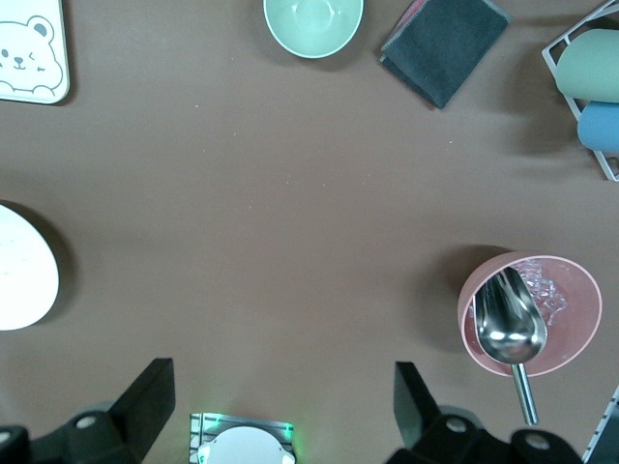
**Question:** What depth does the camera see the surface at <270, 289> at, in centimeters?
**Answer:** 62.3 cm

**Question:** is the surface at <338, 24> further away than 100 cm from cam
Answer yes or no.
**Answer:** no

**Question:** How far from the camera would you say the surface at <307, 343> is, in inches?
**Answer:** 25.8 in

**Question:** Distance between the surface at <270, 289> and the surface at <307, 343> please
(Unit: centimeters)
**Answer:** 12.1 cm

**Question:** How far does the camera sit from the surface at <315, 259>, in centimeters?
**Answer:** 60.6 cm

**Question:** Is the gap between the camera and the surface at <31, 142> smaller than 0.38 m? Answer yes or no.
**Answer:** no

